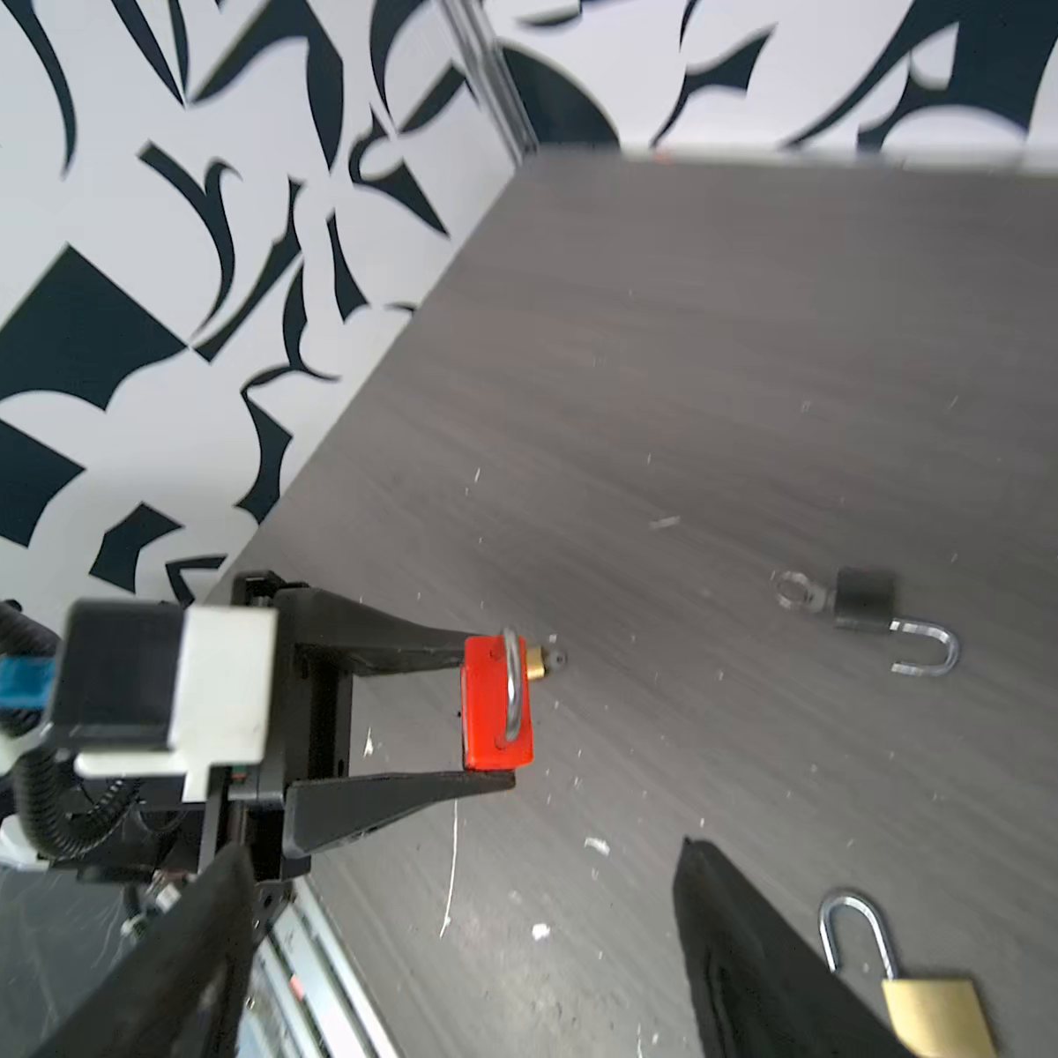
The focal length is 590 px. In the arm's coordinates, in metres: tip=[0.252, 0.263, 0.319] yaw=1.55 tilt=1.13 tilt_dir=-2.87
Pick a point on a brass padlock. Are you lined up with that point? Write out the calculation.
Brass padlock: at (939, 1019)
Where the gripper would land if it went straight down: (762, 925)
Offset right in the image ≈ 0.066 m
Offset up in the image ≈ -0.035 m
Image right, in the arm's axes = (cos(yaw), sin(yaw)) = (cos(1.55), sin(1.55)) = (0.021, 1.000)
Image up, in the arm's axes = (-sin(yaw), cos(yaw)) = (-1.000, 0.021)
Move = offset right × image right + offset up × image up = 0.066 × (0.021, 1.000) + (-0.035) × (-1.000, 0.021) = (0.036, 0.065) m
New position = tip + move = (0.252, 0.263) + (0.036, 0.065) = (0.288, 0.328) m
Distance to move = √(0.036² + 0.065²) = 0.074 m
Lined up (within 0.02 m)? 0.074 ≥ 0.02, so no
